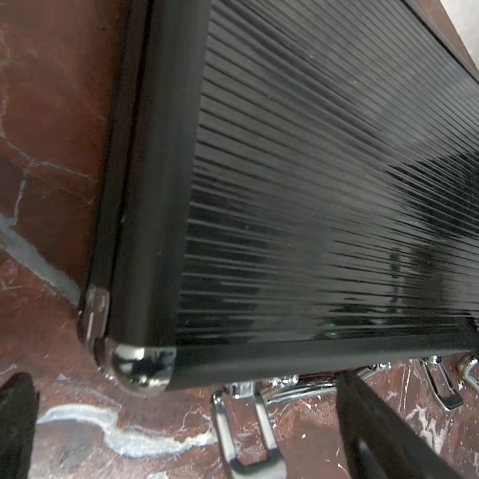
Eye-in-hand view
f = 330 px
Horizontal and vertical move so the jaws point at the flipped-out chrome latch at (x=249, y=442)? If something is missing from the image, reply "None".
Move 1.1 inches right and 4.5 inches down to align with the flipped-out chrome latch at (x=249, y=442).
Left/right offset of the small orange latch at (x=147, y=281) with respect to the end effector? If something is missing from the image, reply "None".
None
